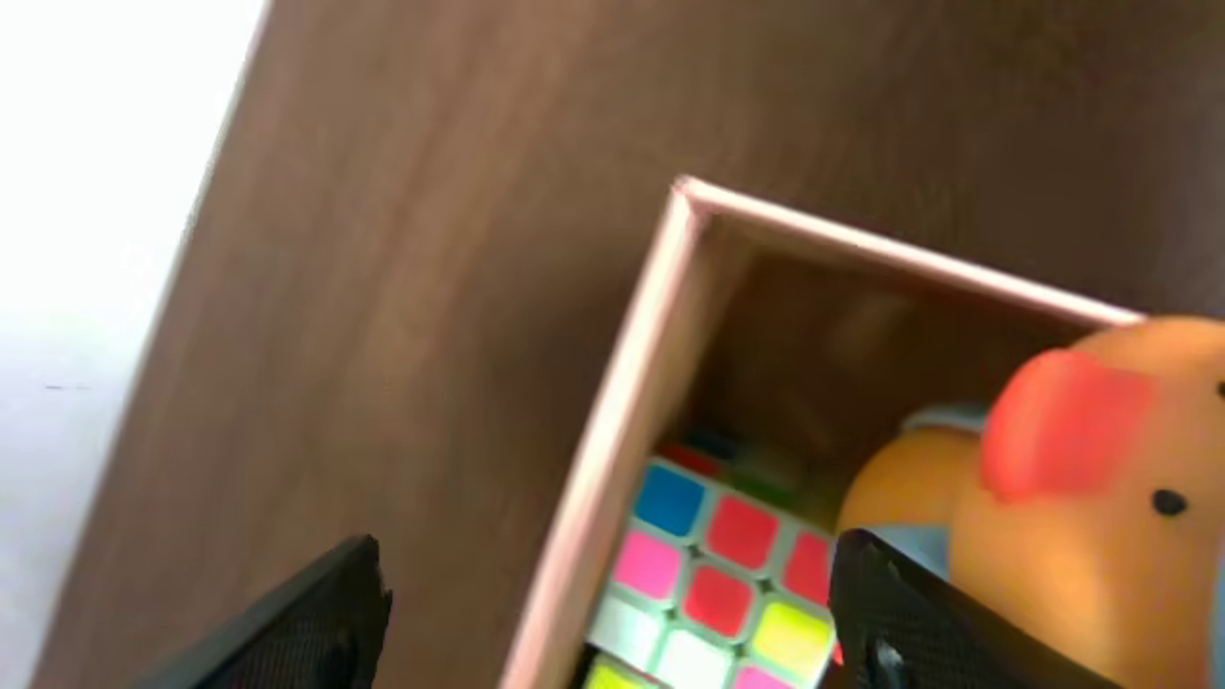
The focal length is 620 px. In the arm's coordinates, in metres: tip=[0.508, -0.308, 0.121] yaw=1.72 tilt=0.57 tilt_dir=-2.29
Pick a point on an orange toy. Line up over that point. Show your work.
Orange toy: pixel (1086, 527)
Where the gripper would land: (708, 473)
Error right in the image ≈ 0.059 m
Error up in the image ≈ 0.015 m (measured in the arm's xy plane; from this camera angle, the point appears below the landing spot)
Image right, in the arm's axes = (cos(yaw), sin(yaw)) = (cos(1.72), sin(1.72)) = (-0.149, 0.989)
Image up, in the arm's axes = (-sin(yaw), cos(yaw)) = (-0.989, -0.149)
Move = error right × image right + error up × image up = 0.059 × (-0.149, 0.989) + 0.015 × (-0.989, -0.149) = (-0.024, 0.056) m
Target = tip + move = (0.508, -0.308) + (-0.024, 0.056) = (0.484, -0.252) m
Length of the move = √((-0.024)² + 0.056²) = 0.061 m
Lined up before moving (within 0.02 m)? 0.061 ≥ 0.02, so no
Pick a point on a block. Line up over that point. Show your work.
Block: pixel (670, 498)
Where the gripper would land: (708, 473)
Error right in the image ≈ -0.009 m
Error up in the image ≈ -0.006 m
Image right, in the arm's axes = (cos(yaw), sin(yaw)) = (cos(1.72), sin(1.72)) = (-0.149, 0.989)
Image up, in the arm's axes = (-sin(yaw), cos(yaw)) = (-0.989, -0.149)
Move = error right × image right + error up × image up = -0.009 × (-0.149, 0.989) + (-0.006) × (-0.989, -0.149) = (0.007, -0.008) m
Target = tip + move = (0.508, -0.308) + (0.007, -0.008) = (0.515, -0.316) m
Length of the move = √(0.007² + (-0.008)²) = 0.011 m
Lined up before moving (within 0.02 m)? 0.011 < 0.02, so yes
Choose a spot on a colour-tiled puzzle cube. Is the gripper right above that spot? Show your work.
Colour-tiled puzzle cube: pixel (712, 615)
Where the gripper would land: (708, 473)
Error right in the image ≈ 0.002 m
Error up in the image ≈ -0.035 m
Image right, in the arm's axes = (cos(yaw), sin(yaw)) = (cos(1.72), sin(1.72)) = (-0.149, 0.989)
Image up, in the arm's axes = (-sin(yaw), cos(yaw)) = (-0.989, -0.149)
Move = error right × image right + error up × image up = 0.002 × (-0.149, 0.989) + (-0.035) × (-0.989, -0.149) = (0.034, 0.007) m
Target = tip + move = (0.508, -0.308) + (0.034, 0.007) = (0.542, -0.301) m
Length of the move = √(0.034² + 0.007²) = 0.035 m
Lined up (within 0.02 m)? 0.035 ≥ 0.02, so no
